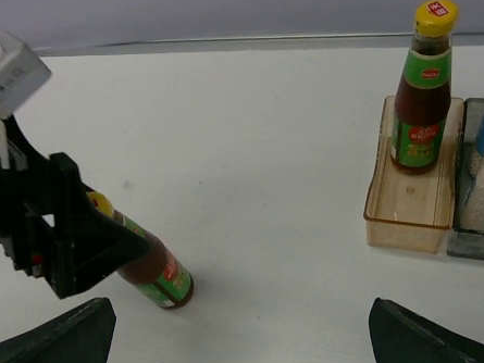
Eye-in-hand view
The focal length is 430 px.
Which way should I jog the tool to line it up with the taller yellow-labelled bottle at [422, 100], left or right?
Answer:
From the hand's current position, the taller yellow-labelled bottle at [422, 100] is to the right.
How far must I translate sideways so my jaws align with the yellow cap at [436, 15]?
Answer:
For the fingers to line up with the yellow cap at [436, 15], the hand should shift 15.3 cm to the right.
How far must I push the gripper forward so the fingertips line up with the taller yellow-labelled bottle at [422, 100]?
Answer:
Along where the gripper points, the separation between its tips and the taller yellow-labelled bottle at [422, 100] is 27.8 cm.
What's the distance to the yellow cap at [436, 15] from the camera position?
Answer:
Looking through the camera, the yellow cap at [436, 15] is about 33.2 cm away.
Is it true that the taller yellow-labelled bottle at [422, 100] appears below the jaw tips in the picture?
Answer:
No.
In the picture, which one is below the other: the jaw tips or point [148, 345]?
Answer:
Point [148, 345] appears below the jaw tips in the picture.
